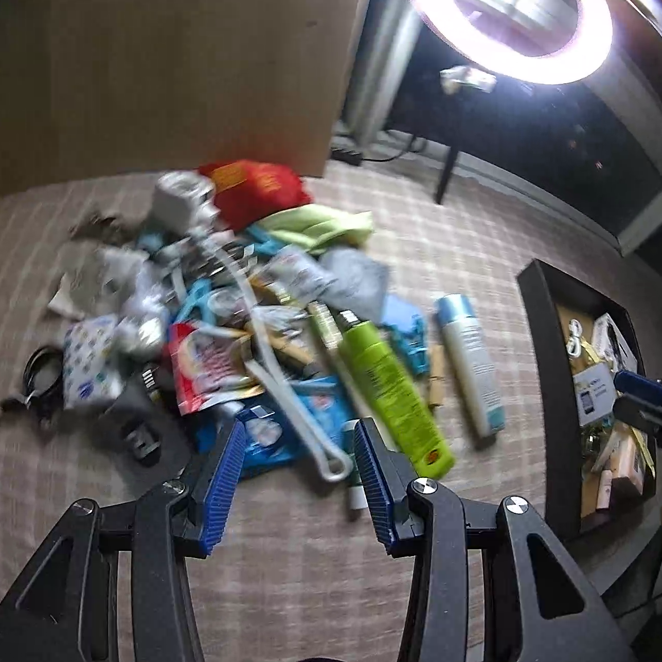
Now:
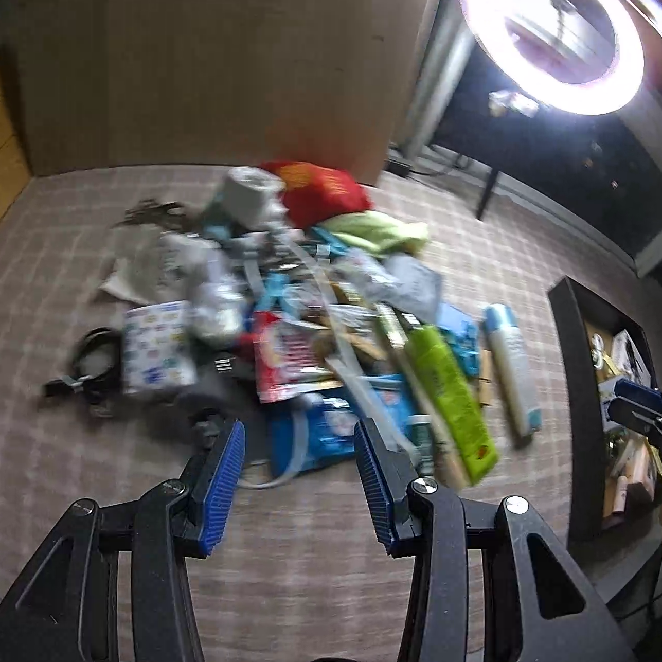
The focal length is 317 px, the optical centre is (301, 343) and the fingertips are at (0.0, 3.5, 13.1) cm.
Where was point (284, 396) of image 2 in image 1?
[204, 406]
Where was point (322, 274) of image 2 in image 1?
[246, 276]
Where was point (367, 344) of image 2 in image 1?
[294, 348]
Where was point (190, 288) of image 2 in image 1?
[121, 301]
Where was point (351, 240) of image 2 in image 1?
[287, 237]
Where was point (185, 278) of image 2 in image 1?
[118, 291]
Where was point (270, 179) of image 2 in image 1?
[201, 183]
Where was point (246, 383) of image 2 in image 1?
[167, 394]
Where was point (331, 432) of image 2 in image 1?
[254, 442]
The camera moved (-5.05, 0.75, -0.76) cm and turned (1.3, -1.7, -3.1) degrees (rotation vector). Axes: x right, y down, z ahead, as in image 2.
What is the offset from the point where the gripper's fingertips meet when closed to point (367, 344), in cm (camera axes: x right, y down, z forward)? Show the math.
Same point in image 1: (294, 348)
Lens distortion: small
Without the rotation = (294, 348) rotated by (-1.3, 1.7, 3.1) degrees = (303, 355)
Disparity in x = 303 - 367 = -64 px
Pixels from centre = 303 - 301 = 2 px
Depth = (focal length * move right - pixels from centre * move ahead) / disparity = (317 * (-5.05) - 2 * (-0.76)) / (-64) = (-1600.85 - (-1.52)) / (-64) = -1599.33 / (-64) = 25.0 cm
Right of the camera = (x - centre x) * depth / focal length = (367 - 301) * 25.0 / 317 = 5.2 cm
Down from the camera = (y - centre y) * depth / focal length = (344 - 343) * 25.0 / 317 = 0.1 cm
From the fingertips = (right, down, depth) - fingertips = (5.2, 0.1, 25.0) - (0.0, 3.5, 13.1) = (5.2, -3.4, 11.9) cm
Between the fingers? no
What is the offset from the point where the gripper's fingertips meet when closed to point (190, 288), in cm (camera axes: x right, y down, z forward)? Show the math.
Same point in image 1: (121, 301)
Lens distortion: too large to triangulate
Depth by eye: about 24.0 cm
Right of the camera: about -8.9 cm
Down from the camera: about -4.3 cm
From the fingertips = (right, down, depth) - fingertips = (-8.9, -4.3, 24.0) - (0.0, 3.5, 13.1) = (-8.9, -7.8, 10.9) cm
Between the fingers? no
